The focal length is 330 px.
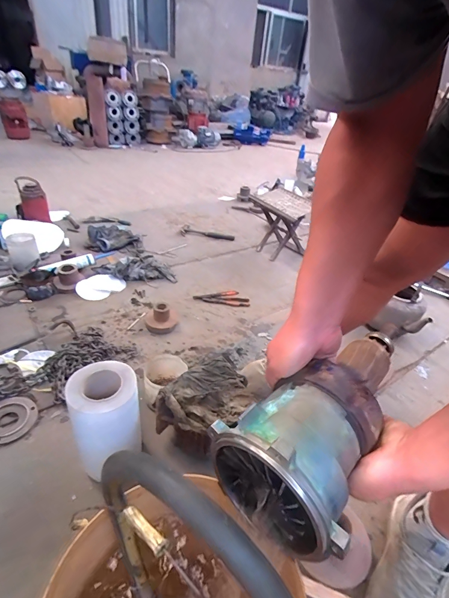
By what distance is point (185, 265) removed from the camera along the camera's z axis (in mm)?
1728

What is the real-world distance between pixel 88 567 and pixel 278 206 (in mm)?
1614

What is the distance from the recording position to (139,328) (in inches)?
49.99

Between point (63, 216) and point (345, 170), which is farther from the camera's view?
point (63, 216)

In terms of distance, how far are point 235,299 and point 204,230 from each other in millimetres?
922

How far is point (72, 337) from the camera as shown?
1204mm

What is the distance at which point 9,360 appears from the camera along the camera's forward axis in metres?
1.076

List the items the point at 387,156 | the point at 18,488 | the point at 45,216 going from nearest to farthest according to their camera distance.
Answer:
1. the point at 387,156
2. the point at 18,488
3. the point at 45,216

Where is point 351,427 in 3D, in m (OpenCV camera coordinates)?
(0.144, 0.146, 0.380)

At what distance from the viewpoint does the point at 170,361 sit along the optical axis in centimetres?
97.6

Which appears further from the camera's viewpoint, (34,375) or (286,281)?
(286,281)

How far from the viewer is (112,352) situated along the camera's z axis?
1.105m

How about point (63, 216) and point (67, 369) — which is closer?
point (67, 369)

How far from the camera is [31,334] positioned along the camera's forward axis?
1.217m

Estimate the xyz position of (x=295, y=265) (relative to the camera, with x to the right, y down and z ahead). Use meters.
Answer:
(0.382, -0.184, 1.806)

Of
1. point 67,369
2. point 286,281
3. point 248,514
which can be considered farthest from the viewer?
point 286,281

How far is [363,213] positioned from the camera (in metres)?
0.378

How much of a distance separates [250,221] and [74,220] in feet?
4.003

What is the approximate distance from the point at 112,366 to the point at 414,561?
0.681 meters

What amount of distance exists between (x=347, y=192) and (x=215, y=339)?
3.050 feet

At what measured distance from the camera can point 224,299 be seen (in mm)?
1471

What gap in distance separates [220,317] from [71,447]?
0.717m

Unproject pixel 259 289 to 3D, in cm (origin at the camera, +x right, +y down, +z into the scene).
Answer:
(16.0, -4.3, 154.6)
